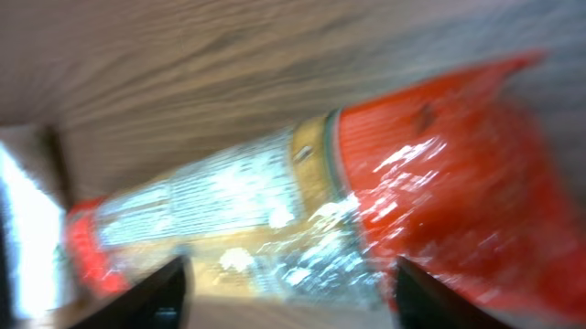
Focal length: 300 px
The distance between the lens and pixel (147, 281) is 74 mm.
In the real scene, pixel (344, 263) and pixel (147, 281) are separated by 71 mm, point to point.
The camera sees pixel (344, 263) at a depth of 116 mm.
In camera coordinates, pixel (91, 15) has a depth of 239 mm.
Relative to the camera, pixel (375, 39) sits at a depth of 127 mm.
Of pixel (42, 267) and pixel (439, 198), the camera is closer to pixel (439, 198).
